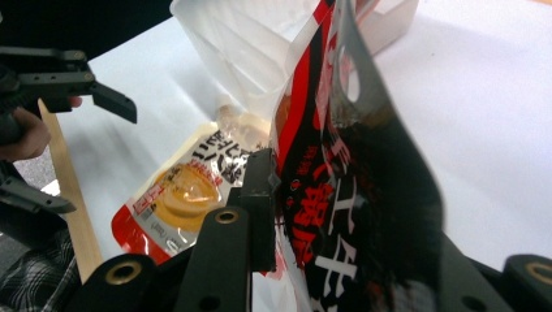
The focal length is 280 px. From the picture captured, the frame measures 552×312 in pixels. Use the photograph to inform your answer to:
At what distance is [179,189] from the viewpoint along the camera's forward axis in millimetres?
243

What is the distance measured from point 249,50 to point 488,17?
0.867ft

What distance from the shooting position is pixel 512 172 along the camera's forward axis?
211mm

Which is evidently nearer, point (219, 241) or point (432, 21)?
point (219, 241)

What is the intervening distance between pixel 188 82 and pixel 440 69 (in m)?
0.28

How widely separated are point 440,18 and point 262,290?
0.34 m

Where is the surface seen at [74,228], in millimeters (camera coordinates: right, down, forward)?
(-192, 70, 269)

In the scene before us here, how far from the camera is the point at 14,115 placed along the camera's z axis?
9.21 inches

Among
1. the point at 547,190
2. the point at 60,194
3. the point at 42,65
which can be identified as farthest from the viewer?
the point at 60,194

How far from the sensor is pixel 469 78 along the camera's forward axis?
0.27 metres

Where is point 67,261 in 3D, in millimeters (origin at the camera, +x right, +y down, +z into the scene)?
(-264, 135, 356)

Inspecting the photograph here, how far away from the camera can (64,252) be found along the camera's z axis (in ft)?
1.21

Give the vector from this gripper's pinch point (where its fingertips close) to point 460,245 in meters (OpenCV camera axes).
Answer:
(0.117, 0.055, 0.079)

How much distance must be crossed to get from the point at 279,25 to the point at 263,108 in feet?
0.55

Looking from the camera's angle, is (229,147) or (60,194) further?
(60,194)

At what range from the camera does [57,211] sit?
0.20 meters

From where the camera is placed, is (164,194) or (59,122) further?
(59,122)

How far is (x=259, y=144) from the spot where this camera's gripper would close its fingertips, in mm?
152

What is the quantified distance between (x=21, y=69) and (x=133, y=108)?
0.09 m

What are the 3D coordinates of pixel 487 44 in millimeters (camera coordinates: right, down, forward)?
(216, -113, 286)

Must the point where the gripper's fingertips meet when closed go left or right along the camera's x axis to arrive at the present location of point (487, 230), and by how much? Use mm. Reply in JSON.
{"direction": "right", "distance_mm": 137}

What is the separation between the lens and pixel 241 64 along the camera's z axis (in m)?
0.33

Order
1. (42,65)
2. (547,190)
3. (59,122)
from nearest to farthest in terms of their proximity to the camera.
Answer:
(547,190), (42,65), (59,122)

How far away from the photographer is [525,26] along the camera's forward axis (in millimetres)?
289

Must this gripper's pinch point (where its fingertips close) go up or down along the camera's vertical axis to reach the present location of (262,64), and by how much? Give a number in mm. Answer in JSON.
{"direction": "up", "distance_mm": 102}

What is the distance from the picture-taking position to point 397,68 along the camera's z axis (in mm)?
292

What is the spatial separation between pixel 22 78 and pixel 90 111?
15.3cm
